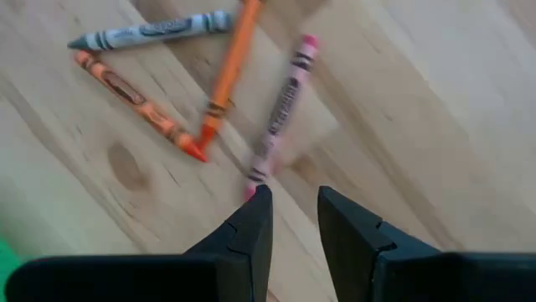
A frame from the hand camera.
**Question:** Which way, left or right in the camera's view, would the pink crayon at (x=302, y=59) move if kicked on the side turned toward the grey-white crayon at (x=213, y=22)?
**Answer:** right

**Question:** If the pink crayon at (x=302, y=59) and the grey-white crayon at (x=213, y=22) were packed in a box in reverse order from how the photo shows them, which side would the grey-white crayon at (x=213, y=22) be on, left or right?
**Answer:** right

